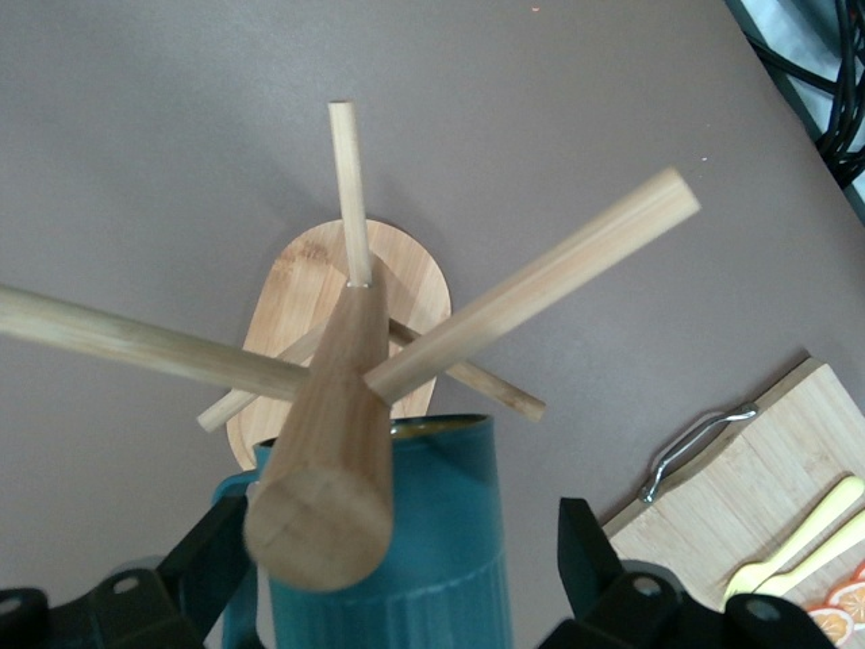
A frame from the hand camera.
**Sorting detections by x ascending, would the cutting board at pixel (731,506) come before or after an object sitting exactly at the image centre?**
after

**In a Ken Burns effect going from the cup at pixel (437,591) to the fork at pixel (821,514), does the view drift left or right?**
right

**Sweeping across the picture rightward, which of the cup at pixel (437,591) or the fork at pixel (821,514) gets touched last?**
the fork

